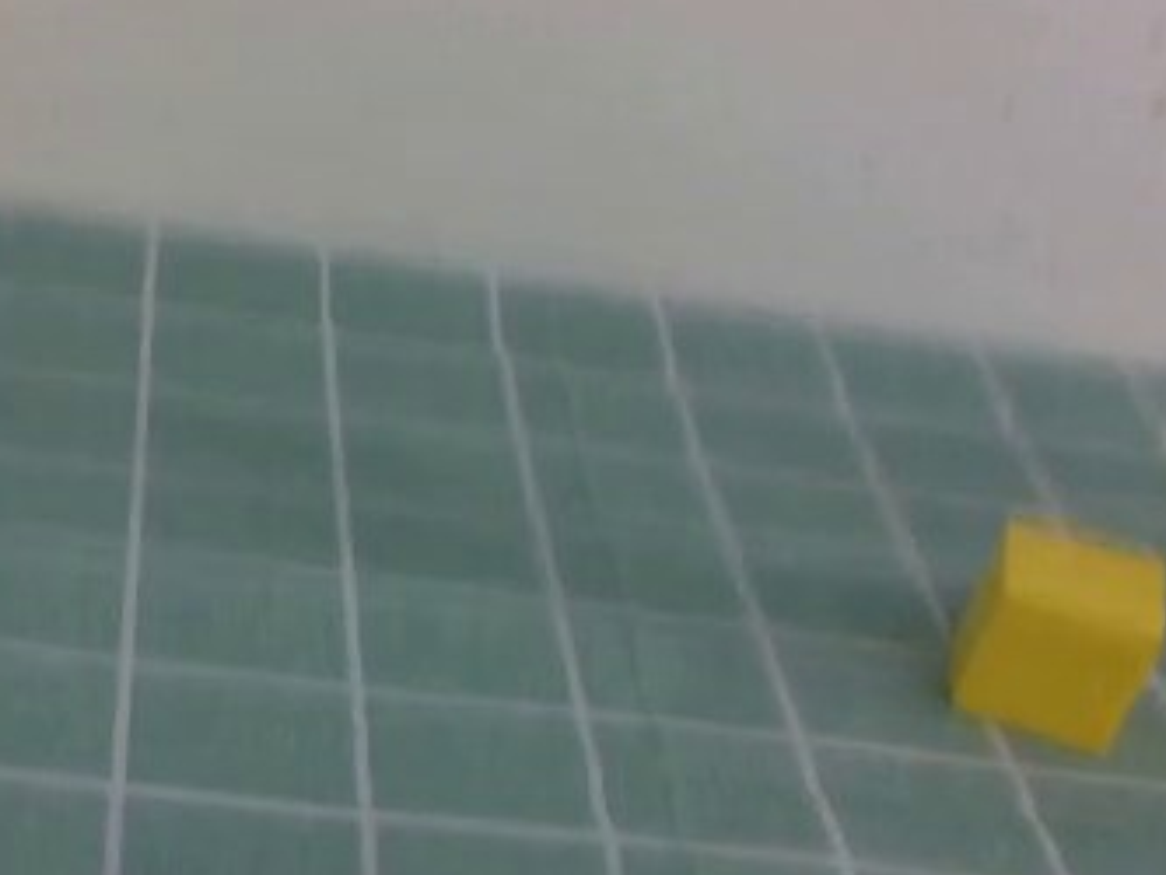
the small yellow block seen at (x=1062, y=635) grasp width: 4.0 centimetres
